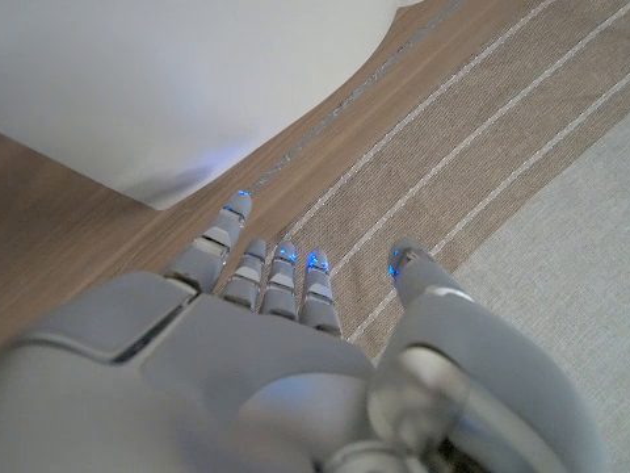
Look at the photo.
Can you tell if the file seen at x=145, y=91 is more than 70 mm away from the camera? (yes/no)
Yes
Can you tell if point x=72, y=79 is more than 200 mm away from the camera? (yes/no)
No
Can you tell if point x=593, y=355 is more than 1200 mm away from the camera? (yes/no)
No
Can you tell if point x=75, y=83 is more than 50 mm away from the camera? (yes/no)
Yes
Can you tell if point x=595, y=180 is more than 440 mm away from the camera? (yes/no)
Yes
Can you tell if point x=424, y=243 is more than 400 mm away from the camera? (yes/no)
Yes
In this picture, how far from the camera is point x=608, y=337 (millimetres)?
568 mm
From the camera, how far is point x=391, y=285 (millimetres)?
566 mm
